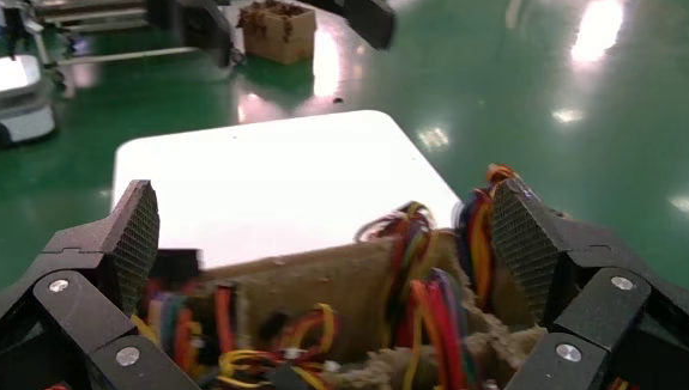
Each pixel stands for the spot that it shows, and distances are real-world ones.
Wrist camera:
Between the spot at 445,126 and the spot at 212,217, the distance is 1.76 metres.
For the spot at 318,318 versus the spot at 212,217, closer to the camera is the spot at 318,318.
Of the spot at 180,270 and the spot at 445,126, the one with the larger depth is the spot at 445,126.
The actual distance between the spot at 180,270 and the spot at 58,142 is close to 2.26 metres.
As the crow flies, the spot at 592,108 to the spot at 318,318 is 2.60 metres.
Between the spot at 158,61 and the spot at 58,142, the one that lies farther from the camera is the spot at 158,61.
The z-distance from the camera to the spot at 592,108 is 2.61 metres.
